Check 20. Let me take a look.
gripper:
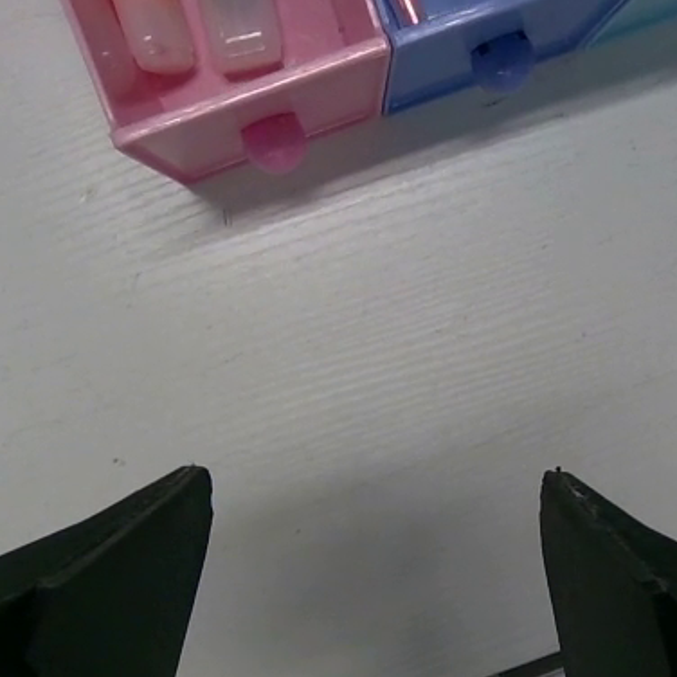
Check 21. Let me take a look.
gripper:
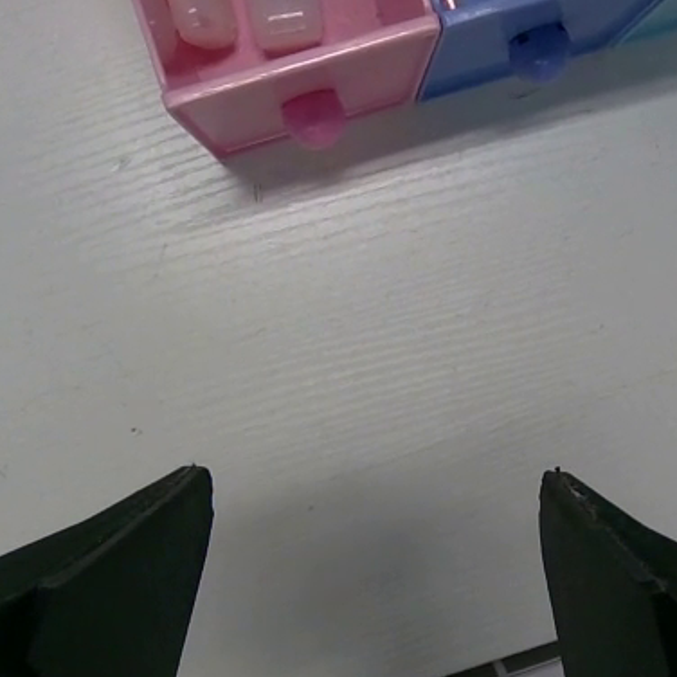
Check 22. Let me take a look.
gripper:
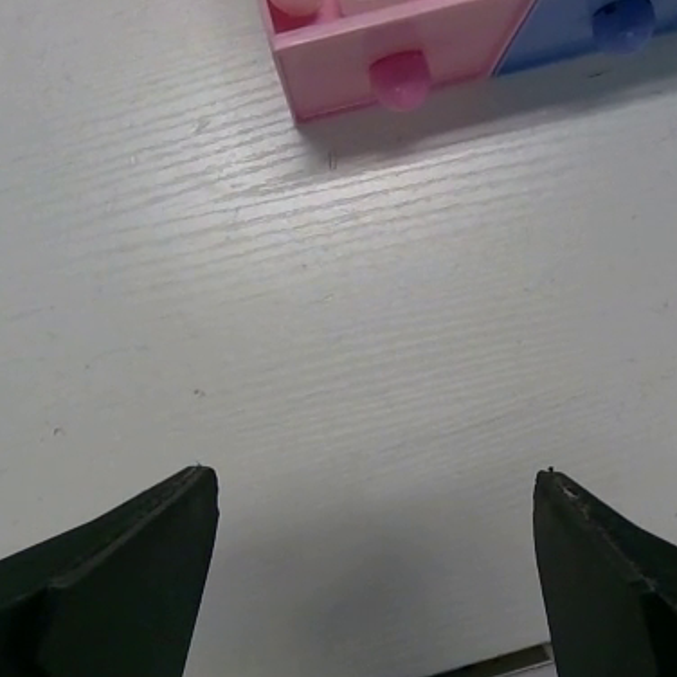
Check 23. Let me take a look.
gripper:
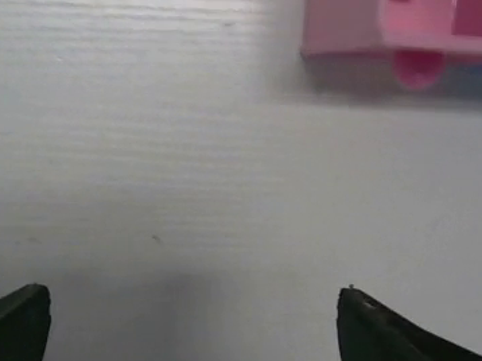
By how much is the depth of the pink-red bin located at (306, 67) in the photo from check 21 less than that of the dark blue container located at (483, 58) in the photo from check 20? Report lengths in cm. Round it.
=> 3 cm.
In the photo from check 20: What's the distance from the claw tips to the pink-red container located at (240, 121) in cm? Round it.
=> 12 cm.
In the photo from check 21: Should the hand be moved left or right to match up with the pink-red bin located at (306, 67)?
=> Left.
